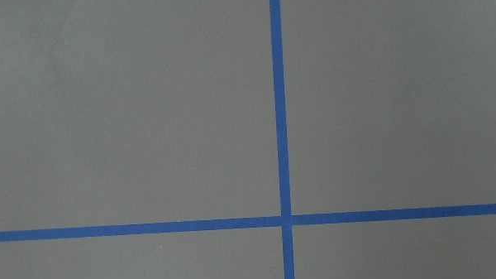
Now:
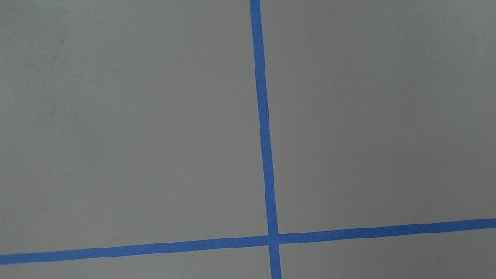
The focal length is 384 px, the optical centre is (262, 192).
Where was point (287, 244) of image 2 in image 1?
[300, 225]
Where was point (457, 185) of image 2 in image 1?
[478, 167]
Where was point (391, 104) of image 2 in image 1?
[412, 81]
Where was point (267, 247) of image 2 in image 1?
[279, 228]
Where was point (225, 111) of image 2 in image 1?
[238, 85]
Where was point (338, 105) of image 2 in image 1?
[357, 81]
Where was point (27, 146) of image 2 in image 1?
[30, 118]
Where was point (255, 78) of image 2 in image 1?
[271, 50]
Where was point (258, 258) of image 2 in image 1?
[270, 239]
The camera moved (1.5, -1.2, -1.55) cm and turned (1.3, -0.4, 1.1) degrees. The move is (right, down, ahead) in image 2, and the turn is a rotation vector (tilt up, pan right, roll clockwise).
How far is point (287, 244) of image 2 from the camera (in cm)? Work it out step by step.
Same point in image 1: (300, 225)
Lens distortion: small
Without the rotation = (300, 225) rotated by (-1.3, 0.4, -1.1) degrees = (304, 233)
Parallax in x = 304 - 287 = 17 px
Pixels from centre = 304 - 262 = 42 px
Depth = (focal length × move right - pixels from centre × move ahead) / parallax = (384 × 1.5 - 42 × (-1.55)) / 17 = (576 - (-65.1)) / 17 = 641.1 / 17 = 37.7 cm
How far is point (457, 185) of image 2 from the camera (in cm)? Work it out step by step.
Same point in image 1: (478, 167)
Lens distortion: small
Without the rotation = (478, 167) rotated by (-1.3, 0.4, -1.1) degrees = (481, 171)
Parallax in x = 481 - 457 = 24 px
Pixels from centre = 481 - 262 = 219 px
Depth = (focal length × move right - pixels from centre × move ahead) / parallax = (384 × 1.5 - 219 × (-1.55)) / 24 = (576 - (-339.45)) / 24 = 915.45 / 24 = 38.1 cm
